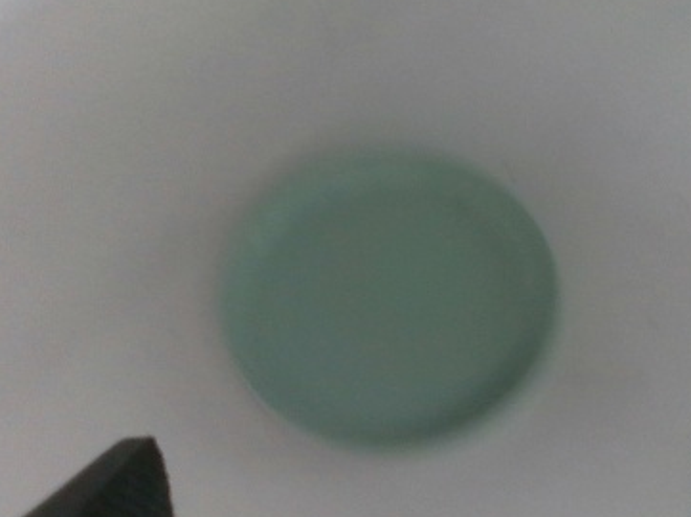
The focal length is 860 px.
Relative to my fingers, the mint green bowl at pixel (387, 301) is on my left.
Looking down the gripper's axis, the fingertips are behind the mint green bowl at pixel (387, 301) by 0.35 m.
